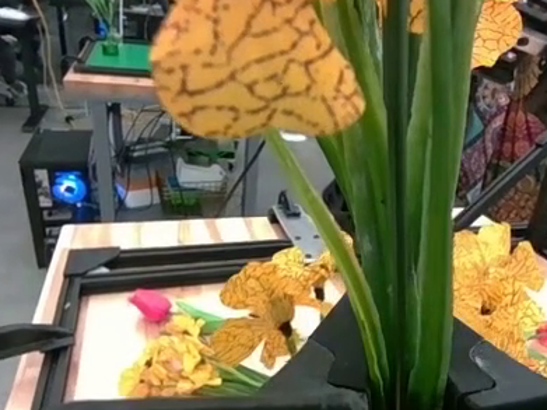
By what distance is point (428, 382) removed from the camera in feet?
0.210

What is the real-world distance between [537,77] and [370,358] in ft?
0.762

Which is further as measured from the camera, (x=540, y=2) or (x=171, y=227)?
(x=171, y=227)

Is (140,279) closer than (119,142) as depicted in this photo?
Yes

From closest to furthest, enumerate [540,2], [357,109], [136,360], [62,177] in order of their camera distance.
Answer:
1. [357,109]
2. [540,2]
3. [136,360]
4. [62,177]

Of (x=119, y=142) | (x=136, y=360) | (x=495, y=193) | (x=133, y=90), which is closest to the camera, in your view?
(x=136, y=360)

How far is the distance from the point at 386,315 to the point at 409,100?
3.5cm

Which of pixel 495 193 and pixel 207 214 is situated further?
pixel 207 214

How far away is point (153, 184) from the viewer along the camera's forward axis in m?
2.166

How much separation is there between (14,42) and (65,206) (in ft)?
8.535

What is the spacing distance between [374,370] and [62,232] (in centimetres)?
72.5

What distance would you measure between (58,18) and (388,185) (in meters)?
4.395

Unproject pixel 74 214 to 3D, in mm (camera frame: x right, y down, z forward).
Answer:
(-807, 44, 2011)

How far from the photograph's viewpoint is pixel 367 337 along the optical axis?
0.236ft

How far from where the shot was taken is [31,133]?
12.039 feet

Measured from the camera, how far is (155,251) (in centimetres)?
64.9

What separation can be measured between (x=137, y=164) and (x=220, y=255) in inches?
74.07

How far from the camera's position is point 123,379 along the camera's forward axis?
1.390 ft

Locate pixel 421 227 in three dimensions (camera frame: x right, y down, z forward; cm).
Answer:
(2.3, 0.4, 6.9)

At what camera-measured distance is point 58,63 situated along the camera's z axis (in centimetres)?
397.0

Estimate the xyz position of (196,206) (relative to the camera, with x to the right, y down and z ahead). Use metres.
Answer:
(-0.323, 0.009, 2.042)

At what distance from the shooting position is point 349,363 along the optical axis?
0.065 m

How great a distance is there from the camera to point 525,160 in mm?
675
